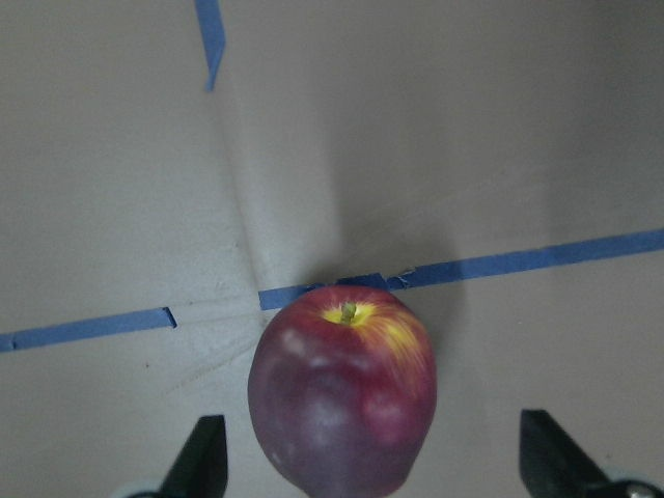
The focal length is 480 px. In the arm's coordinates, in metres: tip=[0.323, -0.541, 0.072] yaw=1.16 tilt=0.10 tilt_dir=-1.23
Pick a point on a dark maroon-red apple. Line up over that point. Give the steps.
Dark maroon-red apple: pixel (342, 376)
Spot straight below the gripper: (369, 409)
Error right in the picture: about -0.009 m
Error up in the picture: about 0.010 m
Picture right, in the arm's axes = (cos(yaw), sin(yaw)) = (cos(1.16), sin(1.16)) = (0.399, 0.917)
Picture up, in the arm's axes = (-sin(yaw), cos(yaw)) = (-0.917, 0.399)
Move = error right * picture right + error up * picture up = -0.009 * (0.399, 0.917) + 0.010 * (-0.917, 0.399) = (-0.013, -0.004) m
Goal = tip + move = (0.323, -0.541) + (-0.013, -0.004) = (0.310, -0.545) m
Distance to move = sqrt((-0.013)^2 + (-0.004)^2) = 0.014 m
Lined up already (within 0.02 m)? 0.014 < 0.02, so yes
